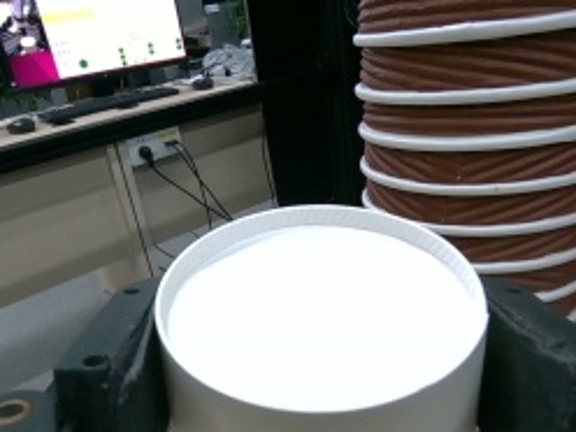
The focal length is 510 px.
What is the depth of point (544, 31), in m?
0.139
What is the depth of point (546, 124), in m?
0.148
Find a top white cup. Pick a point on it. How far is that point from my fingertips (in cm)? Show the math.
Where the fingertips would meet: pixel (319, 308), depth ≈ 11.4 cm
Top white cup: pixel (324, 379), depth ≈ 7.6 cm
Ahead = object depth − fingertip depth = 7.6 − 11.4 = -3.8 cm
Right of the fingertips ≈ -0.2 cm
Down from the fingertips ≈ 0.8 cm
Distance = √(ahead² + right² + down²) = √((-3.8)² + (-0.2)² + 0.8²) = 3.9 cm
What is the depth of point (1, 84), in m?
1.621
